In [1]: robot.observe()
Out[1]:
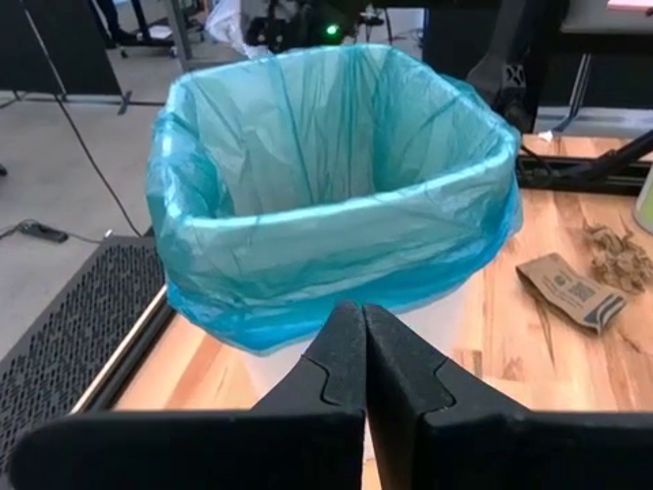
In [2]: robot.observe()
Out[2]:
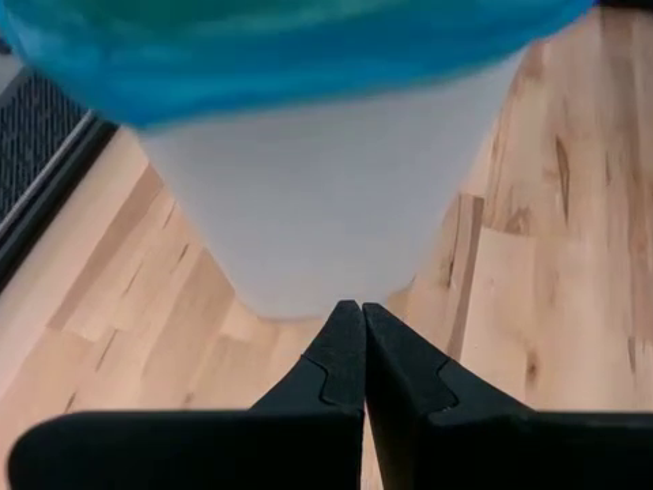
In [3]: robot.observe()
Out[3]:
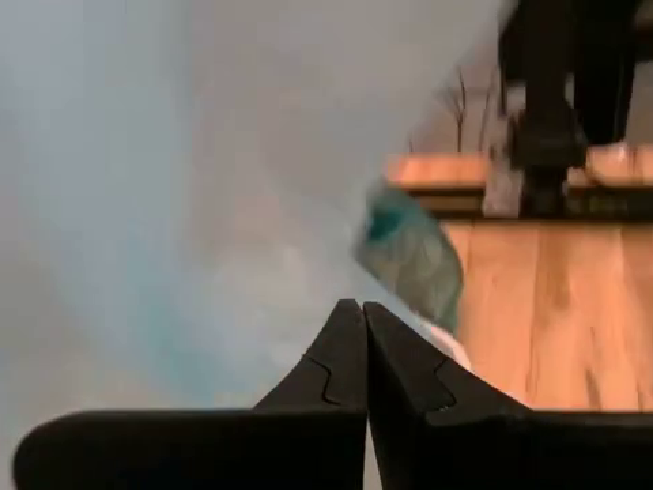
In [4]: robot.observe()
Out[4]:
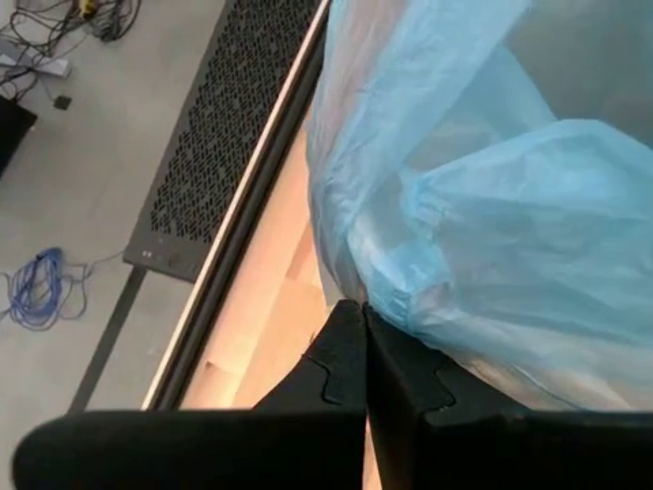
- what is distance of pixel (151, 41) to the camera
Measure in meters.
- about 1.93 metres
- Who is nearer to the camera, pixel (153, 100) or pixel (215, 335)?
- pixel (215, 335)
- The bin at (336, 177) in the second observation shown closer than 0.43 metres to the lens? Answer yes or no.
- yes
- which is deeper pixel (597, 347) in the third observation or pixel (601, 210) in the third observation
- pixel (601, 210) in the third observation
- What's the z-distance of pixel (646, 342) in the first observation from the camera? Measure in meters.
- about 0.46 metres
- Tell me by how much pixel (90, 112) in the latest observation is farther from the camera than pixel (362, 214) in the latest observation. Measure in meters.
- about 1.82 metres
